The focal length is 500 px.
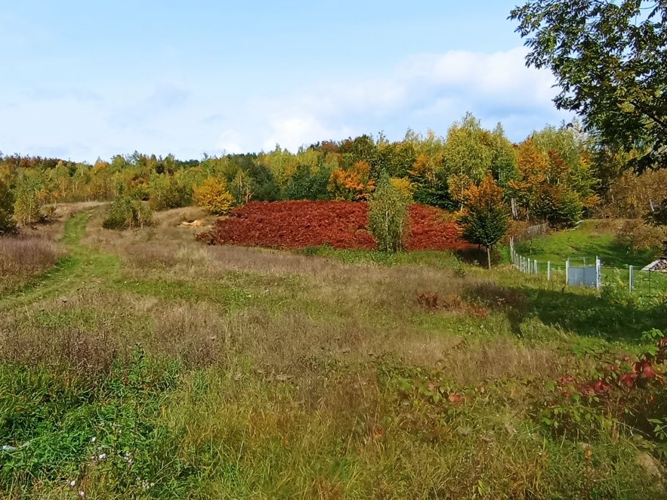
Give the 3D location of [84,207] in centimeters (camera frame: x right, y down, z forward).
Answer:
(-2673, -456, 5045)

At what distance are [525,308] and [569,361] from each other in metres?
6.93

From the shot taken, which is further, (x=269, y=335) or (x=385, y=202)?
(x=385, y=202)

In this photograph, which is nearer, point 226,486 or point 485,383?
point 226,486

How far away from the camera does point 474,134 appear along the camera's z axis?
54094mm

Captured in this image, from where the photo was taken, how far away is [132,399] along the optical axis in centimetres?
435

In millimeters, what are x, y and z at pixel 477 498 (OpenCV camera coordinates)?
(786, 1390, 2894)

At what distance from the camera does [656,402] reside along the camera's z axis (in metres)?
3.92

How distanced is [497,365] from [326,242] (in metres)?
27.0

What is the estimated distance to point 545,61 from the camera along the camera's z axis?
8425 millimetres

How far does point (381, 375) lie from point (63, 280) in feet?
39.2

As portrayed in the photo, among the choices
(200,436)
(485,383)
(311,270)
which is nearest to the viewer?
(200,436)

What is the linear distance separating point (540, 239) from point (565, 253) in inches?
209

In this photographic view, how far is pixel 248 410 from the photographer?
13.1 ft

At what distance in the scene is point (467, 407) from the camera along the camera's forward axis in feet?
13.4

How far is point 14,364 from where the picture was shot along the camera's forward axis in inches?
176

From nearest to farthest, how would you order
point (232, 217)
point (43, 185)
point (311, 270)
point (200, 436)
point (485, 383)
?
1. point (200, 436)
2. point (485, 383)
3. point (311, 270)
4. point (232, 217)
5. point (43, 185)

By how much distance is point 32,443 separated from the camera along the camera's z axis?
134 inches

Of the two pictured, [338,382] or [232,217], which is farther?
[232,217]

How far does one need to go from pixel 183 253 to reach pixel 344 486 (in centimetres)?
1769

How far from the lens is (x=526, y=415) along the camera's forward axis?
4131 millimetres

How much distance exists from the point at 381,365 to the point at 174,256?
15.1 m

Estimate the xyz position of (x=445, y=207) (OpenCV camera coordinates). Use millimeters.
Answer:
(10846, -4271, 51347)
